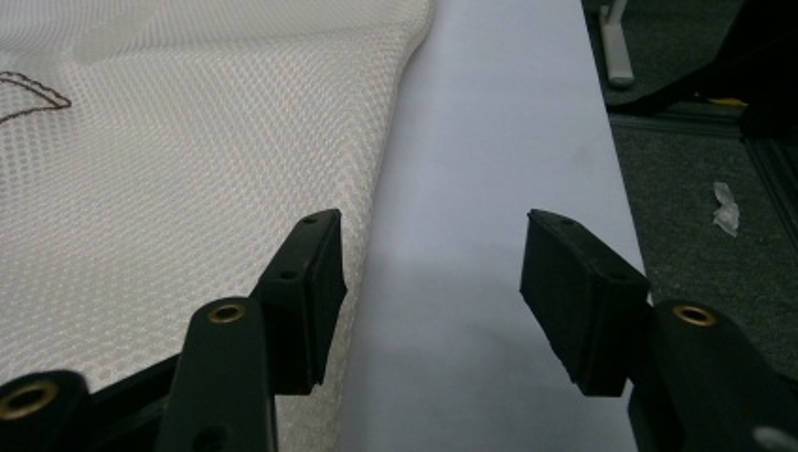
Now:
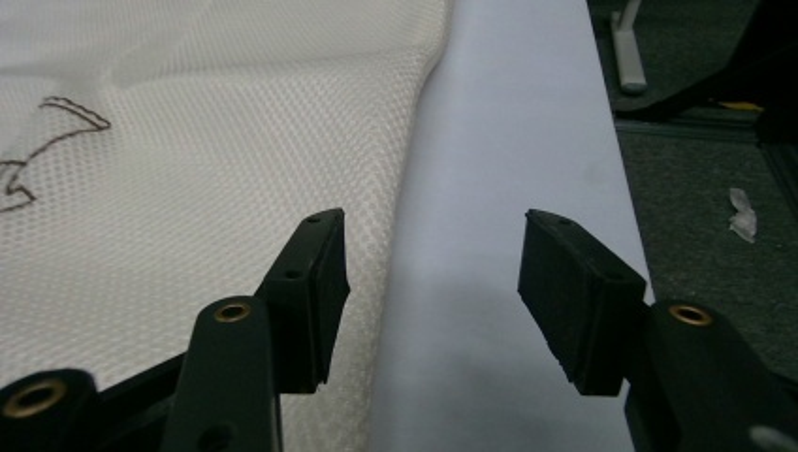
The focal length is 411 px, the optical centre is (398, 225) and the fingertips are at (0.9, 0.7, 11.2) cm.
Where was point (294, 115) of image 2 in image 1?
[268, 93]
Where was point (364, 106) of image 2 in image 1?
[341, 83]
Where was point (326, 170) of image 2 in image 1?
[300, 150]
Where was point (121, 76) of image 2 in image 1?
[84, 51]
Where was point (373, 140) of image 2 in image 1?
[351, 118]
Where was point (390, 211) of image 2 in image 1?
[367, 193]
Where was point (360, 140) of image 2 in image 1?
[337, 118]
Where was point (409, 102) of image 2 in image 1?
[390, 79]
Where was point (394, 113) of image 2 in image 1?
[373, 91]
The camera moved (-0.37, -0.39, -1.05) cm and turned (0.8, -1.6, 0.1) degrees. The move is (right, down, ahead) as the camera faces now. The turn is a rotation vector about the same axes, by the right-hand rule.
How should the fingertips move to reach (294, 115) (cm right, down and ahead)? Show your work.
In image 1: (268, 93)
Lens distortion: small
Corrected for the turn = (268, 93) rotated by (-0.8, 1.6, -0.1) degrees = (281, 101)
Shift in y = 101 − 115 = -14 px
Pixels from centre = 101 − 225 = -124 px
Depth = (focal length × move down − pixels from centre × move ahead) ÷ shift = (411 × (-0.39) − (-124) × (-1.05)) ÷ (-14) = (-160.29 − 130.2) ÷ (-14) = -290.49 ÷ (-14) = 20.7 cm
Right of the camera = (x − centre x) × depth ÷ focal length = (294 − 398) × 20.7 ÷ 411 = -5.2 cm
Down from the camera = (y − centre y) × depth ÷ focal length = (115 − 225) × 20.7 ÷ 411 = -5.5 cm
Offset = (right, down, depth) − fingertips = (-5.2, -5.5, 20.7) − (0.9, 0.7, 11.2) = (-6.1, -6.2, 9.5) cm
Between the fingers? no
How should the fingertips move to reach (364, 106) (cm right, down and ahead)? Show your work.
In image 1: (341, 83)
Lens distortion: small
Corrected for the turn = (341, 83) rotated by (-0.8, 1.6, -0.1) degrees = (353, 90)
Shift in y = 90 − 106 = -16 px
Pixels from centre = 90 − 225 = -135 px
Depth = (focal length × move down − pixels from centre × move ahead) ÷ shift = (411 × (-0.39) − (-135) × (-1.05)) ÷ (-16) = (-160.29 − 141.75) ÷ (-16) = -302.04 ÷ (-16) = 18.9 cm
Right of the camera = (x − centre x) × depth ÷ focal length = (364 − 398) × 18.9 ÷ 411 = -1.6 cm
Down from the camera = (y − centre y) × depth ÷ focal length = (106 − 225) × 18.9 ÷ 411 = -5.5 cm
Offset = (right, down, depth) − fingertips = (-1.6, -5.5, 18.9) − (0.9, 0.7, 11.2) = (-2.5, -6.2, 7.7) cm
Between the fingers? no
